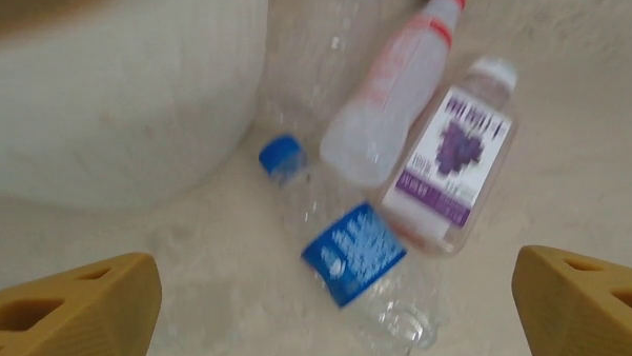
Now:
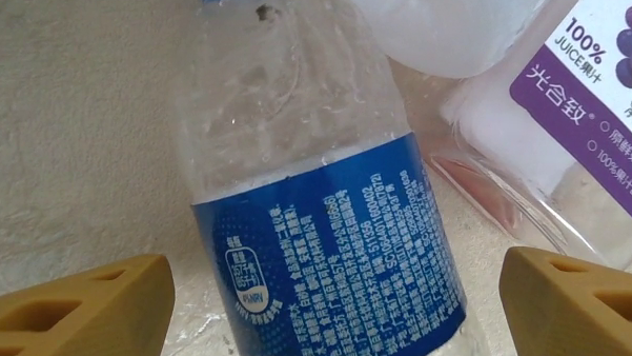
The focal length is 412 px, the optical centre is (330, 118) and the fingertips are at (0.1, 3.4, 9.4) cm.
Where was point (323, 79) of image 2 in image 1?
[334, 193]
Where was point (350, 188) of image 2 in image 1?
[352, 221]
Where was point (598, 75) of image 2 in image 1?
[431, 173]
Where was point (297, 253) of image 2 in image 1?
[344, 246]
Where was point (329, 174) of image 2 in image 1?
[345, 219]
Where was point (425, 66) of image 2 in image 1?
[363, 183]
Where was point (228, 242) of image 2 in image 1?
[321, 250]
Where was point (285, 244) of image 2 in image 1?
[339, 244]
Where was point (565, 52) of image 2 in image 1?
[415, 167]
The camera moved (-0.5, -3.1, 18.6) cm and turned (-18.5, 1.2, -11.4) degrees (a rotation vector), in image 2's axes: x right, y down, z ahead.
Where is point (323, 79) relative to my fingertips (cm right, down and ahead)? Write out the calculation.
In image 1: (334, 193)
Lens distortion: small, but there's too little parallax to triangulate reliably
Depth by eye ~ 8.5 cm
Right of the camera = (x - centre x) * depth / focal length = (323 - 330) * 8.5 / 412 = -0.1 cm
Down from the camera = (y - centre y) * depth / focal length = (79 - 118) * 8.5 / 412 = -0.8 cm
Offset = (right, down, depth) - fingertips = (-0.1, -0.8, 8.5) - (0.1, 3.4, 9.4) = (-0.2, -4.2, -0.9) cm
Would closing now pinch that exact spot? no
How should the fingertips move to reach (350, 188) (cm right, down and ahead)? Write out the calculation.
In image 1: (352, 221)
Lens distortion: small
Corrected for the turn = (352, 221) rotated by (18.5, -1.2, 11.4) degrees = (336, 88)
Shift in y = 88 - 188 = -100 px
Pixels from centre = 88 - 118 = -30 px
Depth = (focal length * move down - pixels from centre * move ahead) / shift = (412 * (-3.1) - (-30) * 18.6) / (-100) = (-1277.2 - (-558)) / (-100) = -719.2 / (-100) = 7.2 cm
Right of the camera = (x - centre x) * depth / focal length = (350 - 330) * 7.2 / 412 = 0.3 cm
Down from the camera = (y - centre y) * depth / focal length = (188 - 118) * 7.2 / 412 = 1.2 cm
Offset = (right, down, depth) - fingertips = (0.3, 1.2, 7.2) - (0.1, 3.4, 9.4) = (0.2, -2.2, -2.2) cm
Would closing now pinch that exact spot? no
